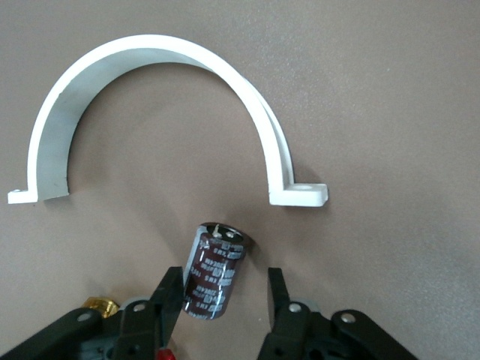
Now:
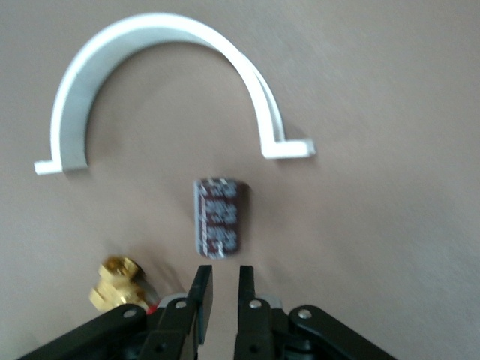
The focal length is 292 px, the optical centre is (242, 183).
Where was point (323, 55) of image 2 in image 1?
[341, 90]
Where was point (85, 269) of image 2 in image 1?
[62, 308]
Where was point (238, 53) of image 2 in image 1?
[245, 85]
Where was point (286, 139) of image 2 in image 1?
[295, 181]
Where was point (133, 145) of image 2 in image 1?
[121, 175]
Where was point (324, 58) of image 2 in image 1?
[342, 93]
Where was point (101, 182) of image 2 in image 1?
[84, 214]
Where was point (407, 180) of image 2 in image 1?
[431, 235]
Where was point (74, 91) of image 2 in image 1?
[55, 113]
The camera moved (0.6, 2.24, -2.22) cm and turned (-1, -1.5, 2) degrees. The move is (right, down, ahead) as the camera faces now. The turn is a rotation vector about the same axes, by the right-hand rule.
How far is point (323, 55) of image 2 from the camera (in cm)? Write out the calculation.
In image 1: (341, 90)
Lens distortion: small
Corrected for the turn = (341, 90) rotated by (1, 1.5, -2) degrees = (347, 80)
Disparity in y = 80 − 55 = 25 px
Pixels from centre = 80 − 183 = -103 px
Depth = (focal length × move down − pixels from centre × move ahead) / disparity = (292 × 2.24 − (-103) × (-2.22)) / 25 = (654.08 − 228.66) / 25 = 425.42 / 25 = 17.0 cm
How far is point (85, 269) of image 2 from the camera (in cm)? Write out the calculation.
In image 1: (62, 308)
Lens distortion: small
Corrected for the turn = (62, 308) rotated by (1, 1.5, -2) degrees = (78, 306)
Disparity in y = 306 − 269 = 37 px
Pixels from centre = 306 − 183 = 123 px
Depth = (focal length × move down − pixels from centre × move ahead) / disparity = (292 × 2.24 − 123 × (-2.22)) / 37 = (654.08 − (-273.06)) / 37 = 927.14 / 37 = 25.1 cm
